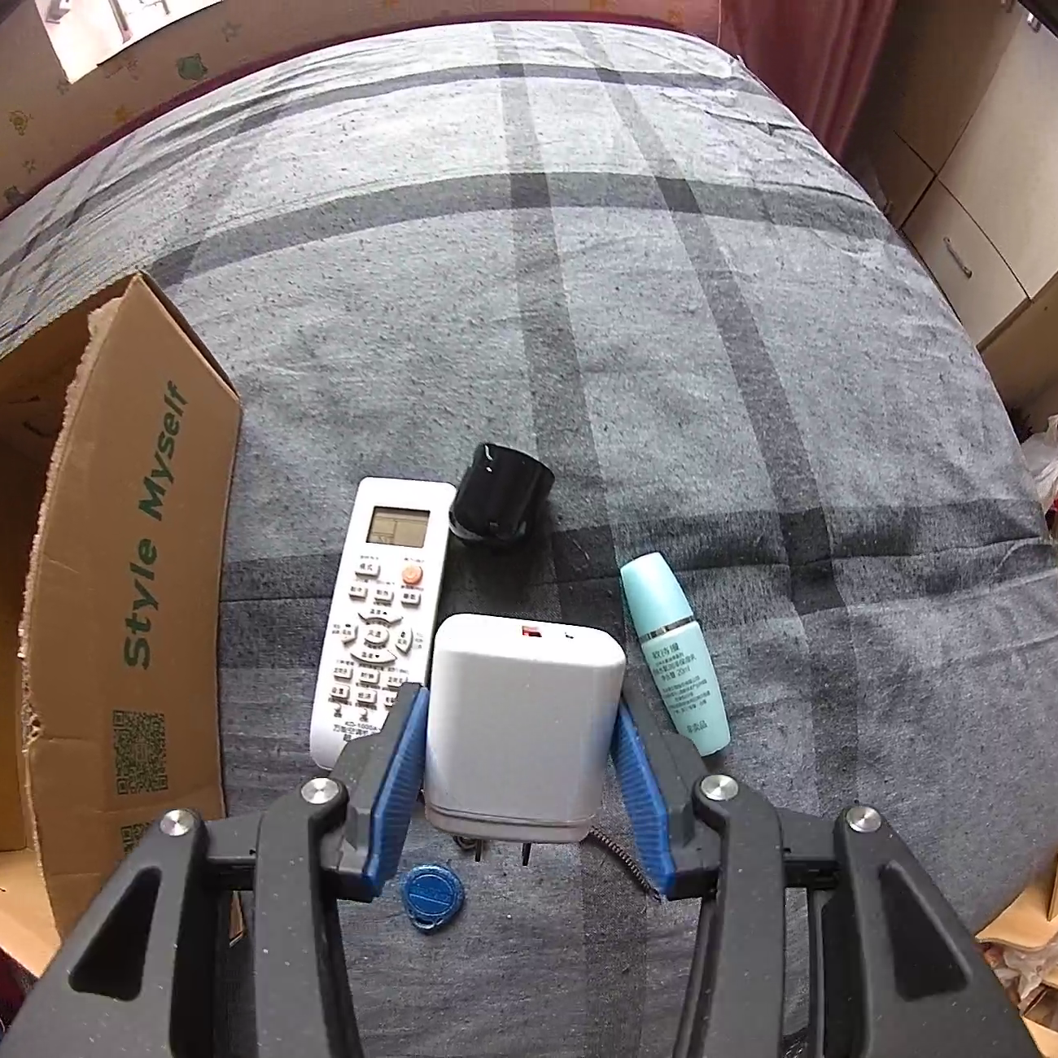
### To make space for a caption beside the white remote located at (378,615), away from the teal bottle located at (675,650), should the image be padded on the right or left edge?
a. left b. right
a

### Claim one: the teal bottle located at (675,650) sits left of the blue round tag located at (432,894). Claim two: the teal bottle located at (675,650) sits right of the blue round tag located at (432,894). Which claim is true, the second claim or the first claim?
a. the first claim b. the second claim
b

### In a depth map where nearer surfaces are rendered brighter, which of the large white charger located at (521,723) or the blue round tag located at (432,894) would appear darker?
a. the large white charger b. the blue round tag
b

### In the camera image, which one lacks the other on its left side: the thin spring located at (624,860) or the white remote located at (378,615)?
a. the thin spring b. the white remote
b

